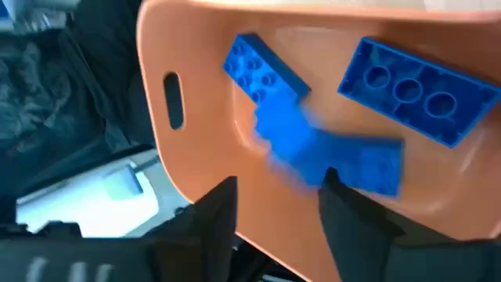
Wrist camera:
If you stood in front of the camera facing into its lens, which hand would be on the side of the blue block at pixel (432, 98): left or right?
left
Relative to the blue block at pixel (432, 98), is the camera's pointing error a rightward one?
no
